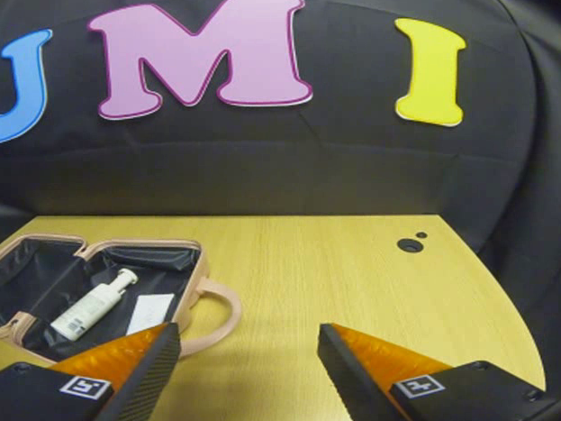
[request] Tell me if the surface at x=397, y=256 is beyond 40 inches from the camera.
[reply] no
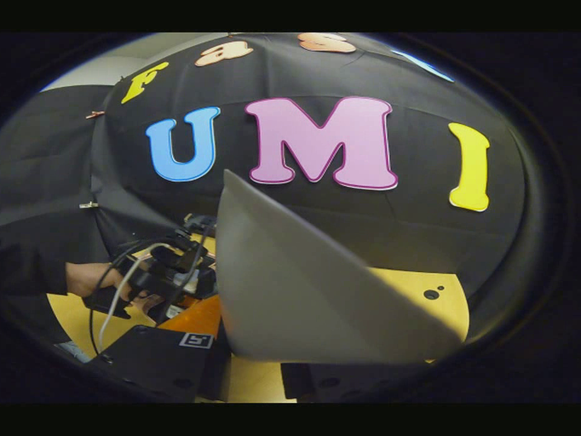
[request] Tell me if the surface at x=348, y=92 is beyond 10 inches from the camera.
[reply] yes
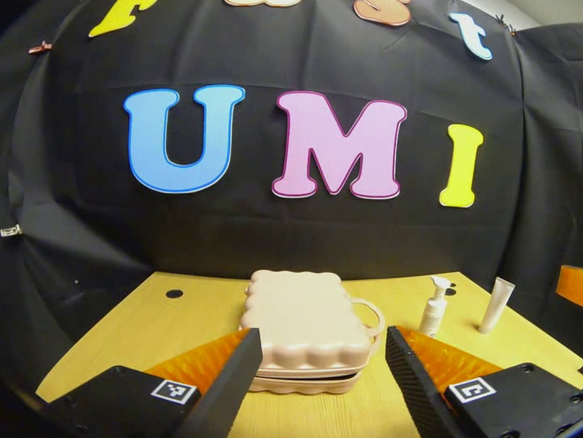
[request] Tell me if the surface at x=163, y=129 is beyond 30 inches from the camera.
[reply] no
